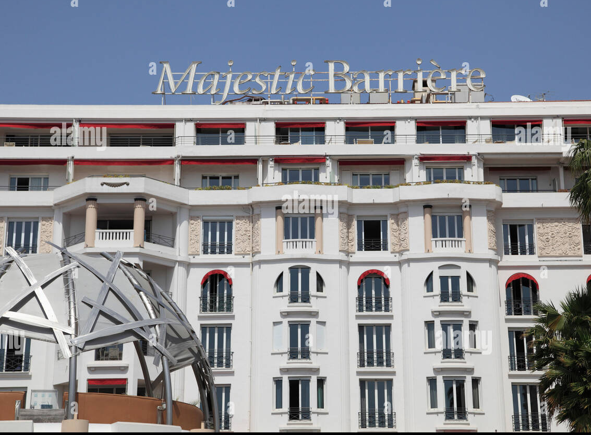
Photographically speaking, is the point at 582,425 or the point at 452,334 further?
the point at 452,334

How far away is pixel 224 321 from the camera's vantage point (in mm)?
47685

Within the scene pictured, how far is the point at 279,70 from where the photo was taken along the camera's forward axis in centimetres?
5601

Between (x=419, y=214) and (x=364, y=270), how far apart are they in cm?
450

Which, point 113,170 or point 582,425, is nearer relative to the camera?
point 582,425

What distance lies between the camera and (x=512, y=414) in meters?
45.7

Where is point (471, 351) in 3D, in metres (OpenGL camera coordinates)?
(9.50, -7.25, -45.62)

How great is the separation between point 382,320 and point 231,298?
864 centimetres

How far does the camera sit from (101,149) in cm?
5293

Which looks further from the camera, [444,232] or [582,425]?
[444,232]

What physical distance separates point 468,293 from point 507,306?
3127 mm

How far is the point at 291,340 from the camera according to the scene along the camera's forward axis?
46390 mm

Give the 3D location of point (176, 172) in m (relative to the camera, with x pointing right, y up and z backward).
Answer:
(-7.29, 2.74, -51.99)

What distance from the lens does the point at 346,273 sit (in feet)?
158

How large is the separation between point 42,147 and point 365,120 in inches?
798

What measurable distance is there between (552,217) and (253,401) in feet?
67.4

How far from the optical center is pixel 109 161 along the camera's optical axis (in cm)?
5294

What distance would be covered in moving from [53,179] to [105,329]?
1141 inches

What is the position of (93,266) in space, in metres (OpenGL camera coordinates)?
(-6.98, -1.70, -29.46)

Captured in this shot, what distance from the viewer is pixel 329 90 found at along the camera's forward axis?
55.5 metres

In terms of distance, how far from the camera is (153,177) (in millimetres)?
53543
